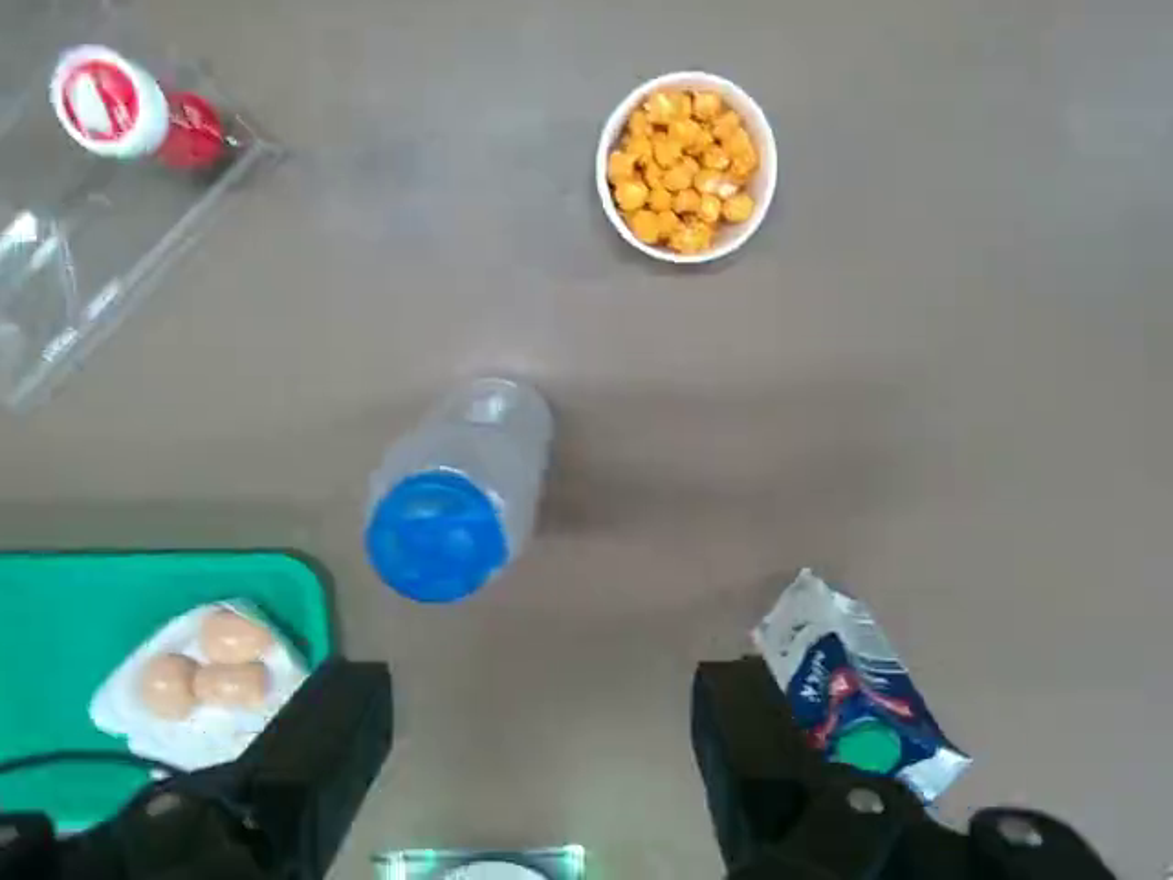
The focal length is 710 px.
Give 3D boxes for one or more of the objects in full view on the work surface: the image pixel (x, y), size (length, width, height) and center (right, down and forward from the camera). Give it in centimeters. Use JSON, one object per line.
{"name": "clear plastic container", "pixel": [455, 499], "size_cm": [7.7, 6.7, 24.8], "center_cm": [-6.4, 1.0, 44.3]}

